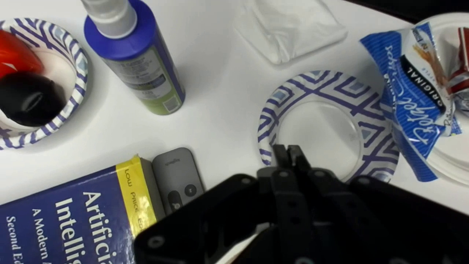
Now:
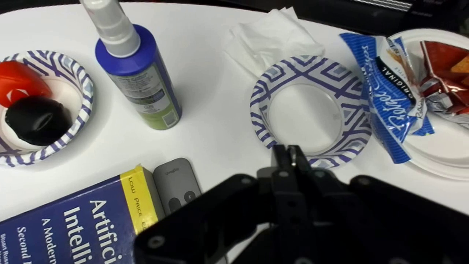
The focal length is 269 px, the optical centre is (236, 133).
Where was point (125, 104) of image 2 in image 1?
[123, 86]
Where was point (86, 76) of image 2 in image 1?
[80, 51]
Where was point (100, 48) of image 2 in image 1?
[89, 26]
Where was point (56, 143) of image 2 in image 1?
[47, 126]
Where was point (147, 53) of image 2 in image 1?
[144, 35]
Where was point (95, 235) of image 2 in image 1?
[88, 229]
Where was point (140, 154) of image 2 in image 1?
[139, 141]
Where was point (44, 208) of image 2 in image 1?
[34, 198]
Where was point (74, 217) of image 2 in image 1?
[67, 209]
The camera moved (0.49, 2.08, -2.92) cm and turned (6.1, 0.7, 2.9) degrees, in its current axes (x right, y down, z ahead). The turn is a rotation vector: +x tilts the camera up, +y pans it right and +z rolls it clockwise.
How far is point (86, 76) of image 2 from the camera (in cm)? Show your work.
Match in image 1: (80, 51)
Lens distortion: small
Without the rotation = (80, 51) rotated by (-6.1, -0.7, -2.9) degrees = (76, 89)
Parallax in y = 89 - 76 = 13 px
Pixels from centre = 89 - 133 = -44 px
Depth = (focal length × move down - pixels from centre × move ahead) / parallax = (269 × 2.08 - (-44) × (-2.92)) / 13 = (559.52 - 128.48) / 13 = 431.04 / 13 = 33.2 cm
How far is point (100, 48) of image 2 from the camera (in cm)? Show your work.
Match in image 1: (89, 26)
Lens distortion: small
Without the rotation = (89, 26) rotated by (-6.1, -0.7, -2.9) degrees = (85, 65)
Parallax in y = 65 - 48 = 17 px
Pixels from centre = 65 - 133 = -68 px
Depth = (focal length × move down - pixels from centre × move ahead) / parallax = (269 × 2.08 - (-68) × (-2.92)) / 17 = (559.52 - 198.56) / 17 = 360.96 / 17 = 21.2 cm
